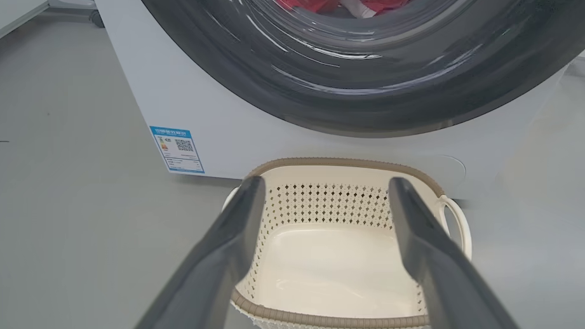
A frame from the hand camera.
1. I need to know: is the spot at pixel (x=95, y=26) over 2000 mm from the camera?
(1) No
(2) Yes
1
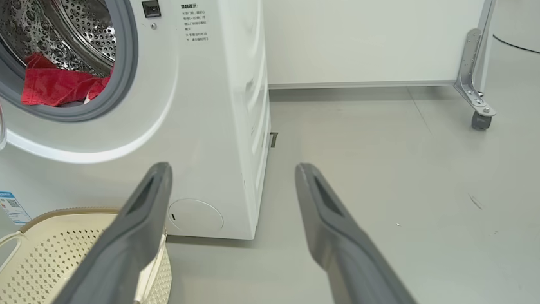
2. I need to know: is the spot at pixel (x=341, y=78) over 500 mm from the camera?
(1) Yes
(2) No
1
